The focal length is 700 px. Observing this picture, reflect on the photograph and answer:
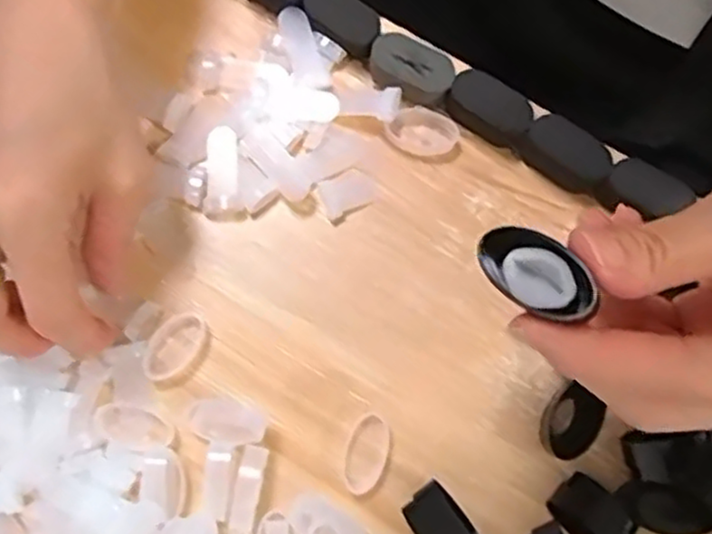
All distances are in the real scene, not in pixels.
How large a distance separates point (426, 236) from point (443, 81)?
6.8 cm

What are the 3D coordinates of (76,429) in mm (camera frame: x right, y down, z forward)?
(-115, 67, 282)

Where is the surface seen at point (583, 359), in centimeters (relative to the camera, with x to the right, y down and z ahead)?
(6.1, 2.5, 19.2)

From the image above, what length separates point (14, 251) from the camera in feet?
0.719

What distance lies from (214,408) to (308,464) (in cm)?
4.5

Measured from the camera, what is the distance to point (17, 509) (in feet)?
0.897

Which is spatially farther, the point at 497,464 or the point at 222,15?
the point at 222,15

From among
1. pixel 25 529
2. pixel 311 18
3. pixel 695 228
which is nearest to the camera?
pixel 695 228

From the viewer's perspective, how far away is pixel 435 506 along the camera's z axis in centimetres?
27.7

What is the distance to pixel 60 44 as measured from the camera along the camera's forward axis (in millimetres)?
236

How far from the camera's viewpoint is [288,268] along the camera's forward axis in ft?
1.012

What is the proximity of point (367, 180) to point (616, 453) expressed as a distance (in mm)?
157

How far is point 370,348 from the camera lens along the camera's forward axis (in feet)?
0.994

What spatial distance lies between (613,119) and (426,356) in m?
0.166

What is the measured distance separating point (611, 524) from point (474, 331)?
0.300 feet

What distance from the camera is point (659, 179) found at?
0.976ft

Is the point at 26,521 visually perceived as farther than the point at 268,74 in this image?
No

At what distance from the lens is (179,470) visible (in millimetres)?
286

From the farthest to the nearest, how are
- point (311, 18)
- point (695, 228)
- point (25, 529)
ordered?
1. point (311, 18)
2. point (25, 529)
3. point (695, 228)

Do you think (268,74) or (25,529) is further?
(268,74)

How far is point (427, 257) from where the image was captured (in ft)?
1.016

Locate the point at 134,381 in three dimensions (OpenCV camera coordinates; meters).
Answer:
(-0.094, 0.049, 0.291)
